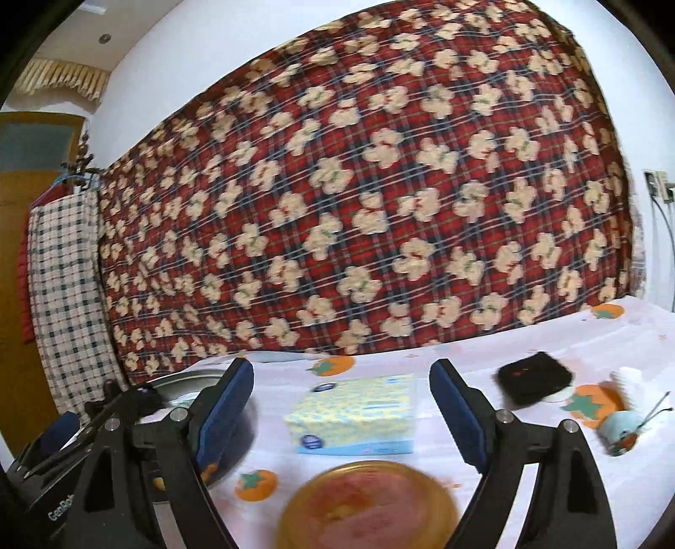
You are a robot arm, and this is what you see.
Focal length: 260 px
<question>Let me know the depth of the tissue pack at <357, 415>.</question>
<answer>22.3 cm</answer>
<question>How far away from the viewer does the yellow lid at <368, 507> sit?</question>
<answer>11.6 cm</answer>
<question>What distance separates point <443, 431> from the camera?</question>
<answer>23.4 cm</answer>
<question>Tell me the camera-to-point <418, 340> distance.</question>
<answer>49.0 cm</answer>
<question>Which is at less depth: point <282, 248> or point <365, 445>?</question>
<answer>Point <365, 445></answer>
